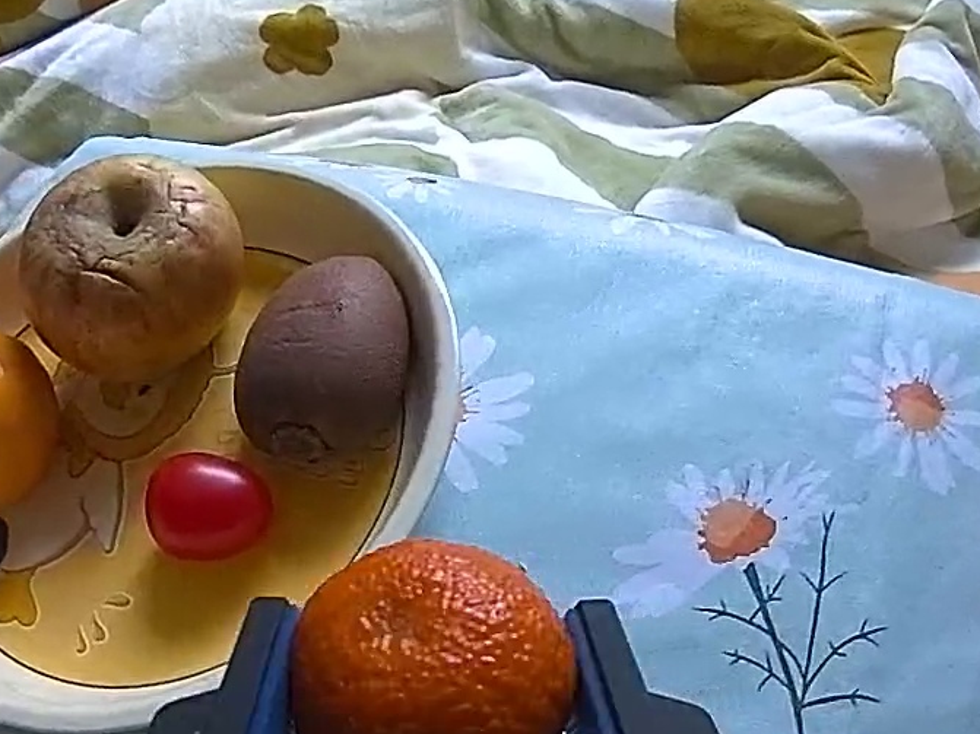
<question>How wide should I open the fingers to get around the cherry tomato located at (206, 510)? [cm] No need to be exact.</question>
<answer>4 cm</answer>
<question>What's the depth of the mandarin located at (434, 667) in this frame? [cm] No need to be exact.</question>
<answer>10 cm</answer>
